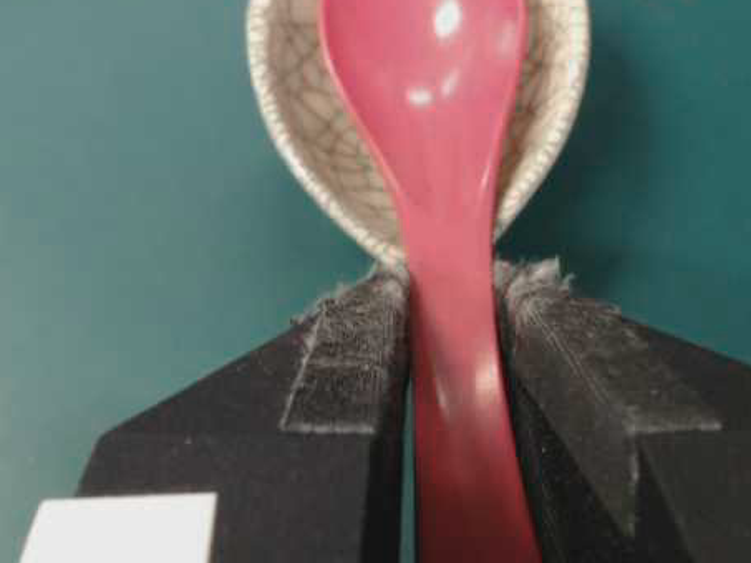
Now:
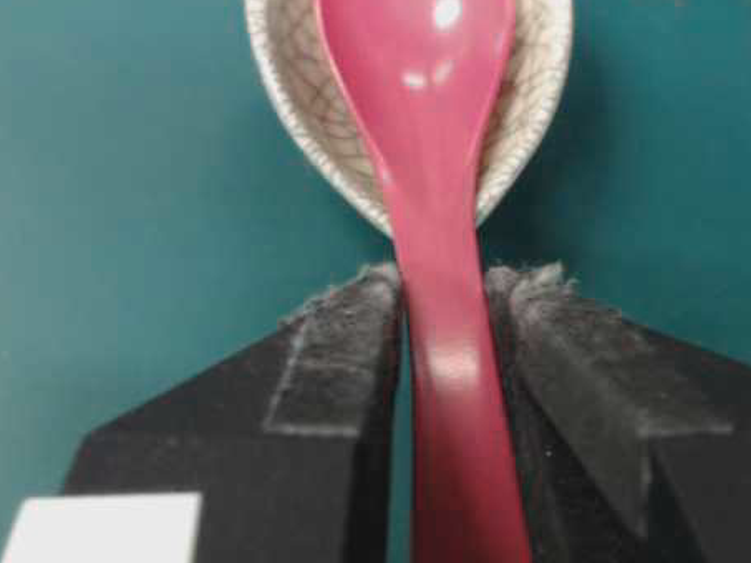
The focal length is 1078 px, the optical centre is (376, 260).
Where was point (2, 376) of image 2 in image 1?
[38, 462]
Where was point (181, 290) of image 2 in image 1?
[212, 351]
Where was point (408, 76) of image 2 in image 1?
[417, 100]
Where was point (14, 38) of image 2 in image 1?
[19, 121]
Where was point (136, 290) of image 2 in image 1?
[166, 357]
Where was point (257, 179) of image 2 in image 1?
[278, 229]
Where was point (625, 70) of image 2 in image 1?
[644, 70]
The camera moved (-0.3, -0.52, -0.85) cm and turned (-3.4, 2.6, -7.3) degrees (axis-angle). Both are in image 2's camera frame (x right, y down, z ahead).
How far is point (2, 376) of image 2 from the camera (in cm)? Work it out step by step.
In image 1: (38, 462)
Lens distortion: small
Without the rotation = (38, 462) rotated by (3.4, -2.6, 7.3) degrees = (-33, 351)
Parallax in x = -33 - 2 = -35 px
Pixels from centre = -33 - 376 = -409 px
Depth = (focal length · move right - pixels from centre · move ahead) / parallax = (1078 · (-0.3) - (-409) · (-0.85)) / (-35) = (-323.4 - 347.65) / (-35) = -671.05 / (-35) = 19.2 cm
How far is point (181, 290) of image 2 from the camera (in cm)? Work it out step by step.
In image 1: (212, 351)
Lens distortion: small
Without the rotation = (212, 351) rotated by (3.4, -2.6, 7.3) degrees = (156, 263)
Parallax in y = 263 - 290 = -27 px
Pixels from centre = 263 - 260 = 3 px
Depth = (focal length · move down - pixels from centre · move ahead) / parallax = (1078 · (-0.52) - 3 · (-0.85)) / (-27) = (-560.56 - (-2.55)) / (-27) = -558.01 / (-27) = 20.7 cm
